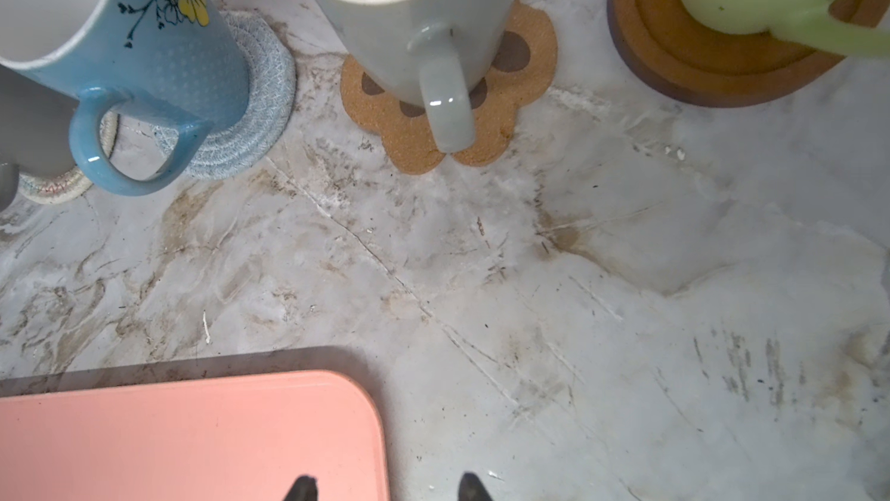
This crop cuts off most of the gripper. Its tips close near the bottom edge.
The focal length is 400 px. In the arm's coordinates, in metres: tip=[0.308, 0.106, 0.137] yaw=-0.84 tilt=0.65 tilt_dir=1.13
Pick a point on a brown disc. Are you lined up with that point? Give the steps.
Brown disc: at (690, 61)
Going straight down, the gripper lands at: (449, 398)
Error right in the image ≈ 0.117 m
Error up in the image ≈ 0.150 m
Image right, in the arm's axes = (cos(yaw), sin(yaw)) = (cos(-0.84), sin(-0.84)) = (0.667, -0.745)
Image up, in the arm's axes = (-sin(yaw), cos(yaw)) = (0.745, 0.667)
Move = error right × image right + error up × image up = 0.117 × (0.667, -0.745) + 0.150 × (0.745, 0.667) = (0.190, 0.013) m
Target = tip + move = (0.308, 0.106) + (0.190, 0.013) = (0.498, 0.119) m
Length of the move = √(0.190² + 0.013²) = 0.190 m
Lined up (within 0.02 m)? 0.190 ≥ 0.02, so no
